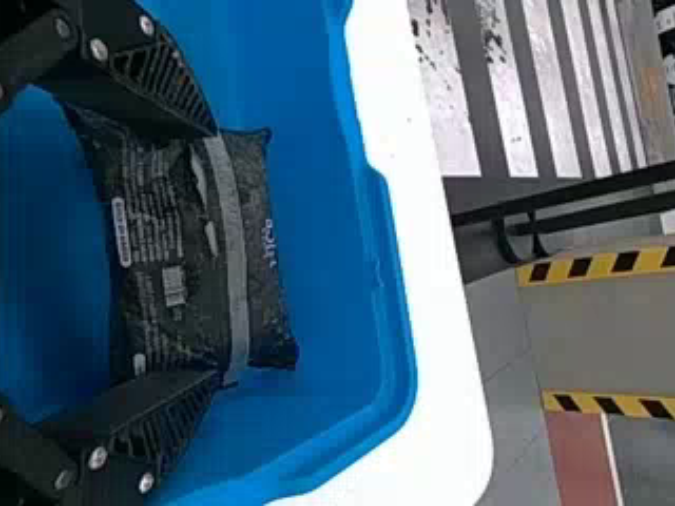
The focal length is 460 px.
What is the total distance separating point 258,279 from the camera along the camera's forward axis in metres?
0.197

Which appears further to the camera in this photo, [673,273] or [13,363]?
[673,273]

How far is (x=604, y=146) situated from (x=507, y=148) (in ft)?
6.832

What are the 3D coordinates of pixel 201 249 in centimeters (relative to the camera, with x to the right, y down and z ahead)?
(-5.0, -0.1, 17.6)

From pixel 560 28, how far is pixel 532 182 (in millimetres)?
1708

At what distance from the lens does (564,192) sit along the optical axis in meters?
1.272

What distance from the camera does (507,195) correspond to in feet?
7.352

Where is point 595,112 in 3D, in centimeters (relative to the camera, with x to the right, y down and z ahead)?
(223.4, -121.6, 375.5)

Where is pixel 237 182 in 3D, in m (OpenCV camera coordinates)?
(-0.040, -0.029, 0.190)

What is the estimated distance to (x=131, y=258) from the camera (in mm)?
167

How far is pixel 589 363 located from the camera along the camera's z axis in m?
1.976

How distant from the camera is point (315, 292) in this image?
22.9 centimetres

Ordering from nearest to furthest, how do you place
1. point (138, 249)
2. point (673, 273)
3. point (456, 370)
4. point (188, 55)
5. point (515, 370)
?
1. point (138, 249)
2. point (188, 55)
3. point (456, 370)
4. point (673, 273)
5. point (515, 370)

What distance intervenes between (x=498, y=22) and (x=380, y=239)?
280.6cm

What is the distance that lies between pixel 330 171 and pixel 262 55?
7.6 centimetres

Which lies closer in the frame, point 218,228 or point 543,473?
point 218,228

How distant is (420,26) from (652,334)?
1.614 metres

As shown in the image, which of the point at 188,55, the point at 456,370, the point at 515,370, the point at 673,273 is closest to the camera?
the point at 188,55

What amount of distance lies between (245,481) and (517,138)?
103.17 inches

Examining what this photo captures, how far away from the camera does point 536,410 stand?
2.111m

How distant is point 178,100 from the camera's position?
0.155 meters

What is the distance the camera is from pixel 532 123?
2649mm

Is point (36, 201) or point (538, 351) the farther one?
point (538, 351)
